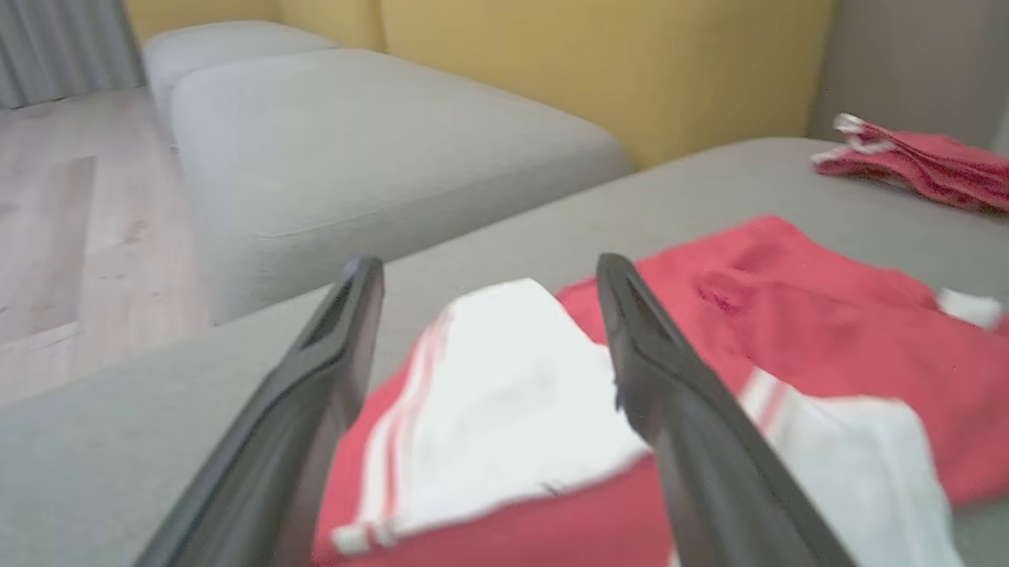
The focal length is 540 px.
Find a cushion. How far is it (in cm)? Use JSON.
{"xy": [360, 154], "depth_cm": 67.5}
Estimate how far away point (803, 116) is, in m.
0.841
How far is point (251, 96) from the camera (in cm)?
97.6
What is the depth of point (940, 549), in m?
0.190
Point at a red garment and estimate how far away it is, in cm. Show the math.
Position in the image: (973, 180)
Opposite edges: (945, 202), (958, 143)
Size in the image = sqrt((958 - 945)**2 + (202 - 143)**2) = 60 px
Physical size ~ 4.9 cm
Depth = focal length * physical size / size in the image = 540 * 4.9 / 60 = 44.1 cm
